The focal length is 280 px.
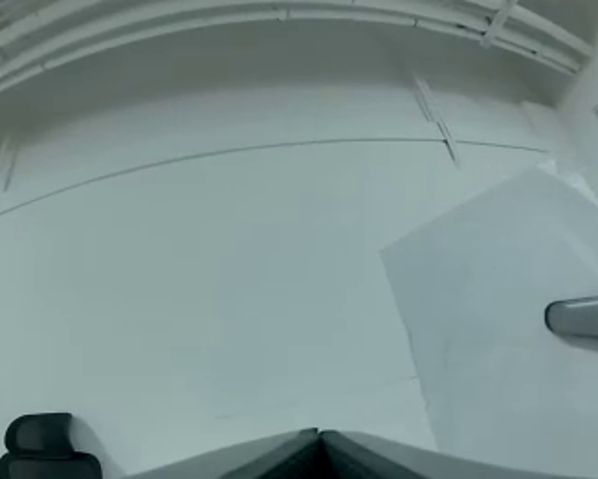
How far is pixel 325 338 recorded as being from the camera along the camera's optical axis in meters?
0.955

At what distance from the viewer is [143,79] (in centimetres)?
152.4

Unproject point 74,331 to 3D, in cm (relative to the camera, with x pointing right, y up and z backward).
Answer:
(-93.6, -33.9, -93.7)

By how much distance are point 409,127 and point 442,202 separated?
0.467 m

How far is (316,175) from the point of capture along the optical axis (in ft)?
4.043

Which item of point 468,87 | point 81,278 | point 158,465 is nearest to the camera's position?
point 158,465

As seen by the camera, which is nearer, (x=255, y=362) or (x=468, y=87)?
(x=255, y=362)

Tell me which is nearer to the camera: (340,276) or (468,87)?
(340,276)

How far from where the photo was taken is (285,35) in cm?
169.1

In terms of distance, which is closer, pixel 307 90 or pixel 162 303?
pixel 162 303

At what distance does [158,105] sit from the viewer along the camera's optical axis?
1.418m

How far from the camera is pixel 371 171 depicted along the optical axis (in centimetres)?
125.4

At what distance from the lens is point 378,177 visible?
124.4 centimetres

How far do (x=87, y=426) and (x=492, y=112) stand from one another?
269.3 cm

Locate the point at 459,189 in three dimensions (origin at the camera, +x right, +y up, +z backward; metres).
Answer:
(0.776, 0.264, -1.244)

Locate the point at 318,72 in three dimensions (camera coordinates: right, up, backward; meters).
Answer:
(0.100, 0.977, -1.537)

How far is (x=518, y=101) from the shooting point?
1625 mm

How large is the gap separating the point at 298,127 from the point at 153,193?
0.737 meters

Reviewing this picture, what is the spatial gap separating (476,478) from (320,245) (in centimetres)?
105.3

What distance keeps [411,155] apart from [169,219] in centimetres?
115.6

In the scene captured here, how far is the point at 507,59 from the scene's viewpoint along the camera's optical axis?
1.843 m

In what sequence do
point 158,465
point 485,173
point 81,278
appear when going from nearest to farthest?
1. point 158,465
2. point 81,278
3. point 485,173

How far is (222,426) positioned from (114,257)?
0.809 m
